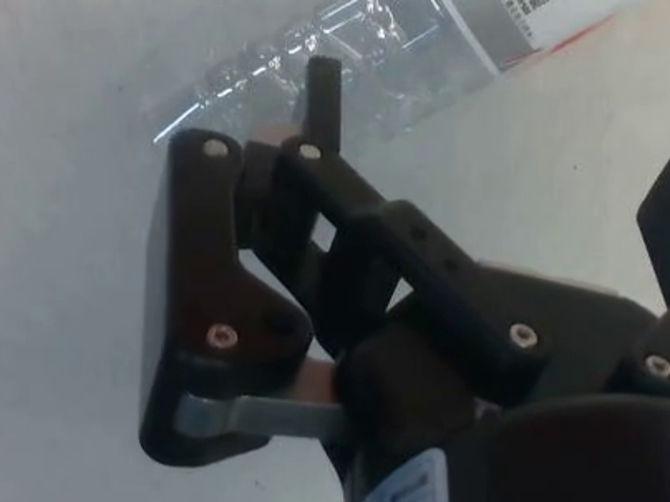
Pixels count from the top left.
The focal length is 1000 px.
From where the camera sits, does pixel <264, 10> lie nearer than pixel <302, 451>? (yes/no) yes
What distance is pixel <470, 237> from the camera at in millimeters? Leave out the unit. 427
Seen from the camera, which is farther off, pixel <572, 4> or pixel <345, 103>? pixel <345, 103>
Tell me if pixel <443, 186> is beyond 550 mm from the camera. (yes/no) no
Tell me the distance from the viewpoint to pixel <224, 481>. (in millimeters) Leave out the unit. 548
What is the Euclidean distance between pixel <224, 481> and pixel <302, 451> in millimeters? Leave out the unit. 51
